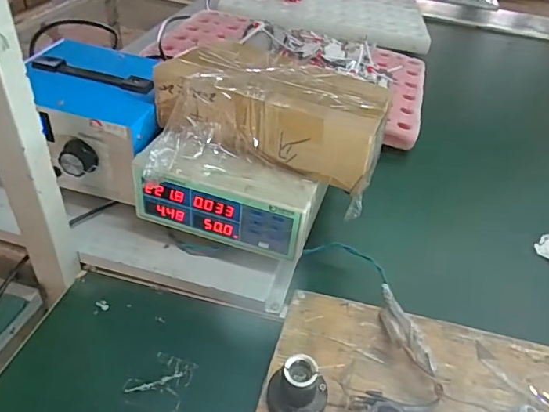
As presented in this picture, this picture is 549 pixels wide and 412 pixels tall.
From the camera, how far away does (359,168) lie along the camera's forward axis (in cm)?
52.3

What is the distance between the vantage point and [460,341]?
1.690 feet

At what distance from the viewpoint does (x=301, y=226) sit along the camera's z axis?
52.7 centimetres

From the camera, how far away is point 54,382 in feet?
1.551

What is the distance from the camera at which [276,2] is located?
1.286m

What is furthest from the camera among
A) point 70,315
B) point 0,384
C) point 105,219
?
point 105,219

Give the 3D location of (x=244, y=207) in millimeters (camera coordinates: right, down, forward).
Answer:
(-34, 2, 539)

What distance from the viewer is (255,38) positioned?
3.112ft

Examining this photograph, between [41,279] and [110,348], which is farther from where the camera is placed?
[41,279]

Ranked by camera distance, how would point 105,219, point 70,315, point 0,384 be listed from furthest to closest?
point 105,219 > point 70,315 > point 0,384

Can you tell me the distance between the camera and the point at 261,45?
95.4 cm

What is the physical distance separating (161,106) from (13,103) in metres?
0.184

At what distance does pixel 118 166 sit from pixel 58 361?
0.768ft

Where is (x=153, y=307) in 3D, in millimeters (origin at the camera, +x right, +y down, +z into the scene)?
(-140, 118, 554)

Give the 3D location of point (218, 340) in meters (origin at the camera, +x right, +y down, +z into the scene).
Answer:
(-0.062, 0.149, 0.526)

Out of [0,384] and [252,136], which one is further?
[252,136]

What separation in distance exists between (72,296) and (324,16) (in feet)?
3.260

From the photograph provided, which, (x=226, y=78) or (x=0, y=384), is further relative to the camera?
(x=226, y=78)

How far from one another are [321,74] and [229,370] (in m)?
0.377

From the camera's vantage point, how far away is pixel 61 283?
570 millimetres

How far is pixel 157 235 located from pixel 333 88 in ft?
0.931

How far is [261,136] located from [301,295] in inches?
7.67

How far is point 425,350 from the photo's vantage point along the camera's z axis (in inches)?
19.11
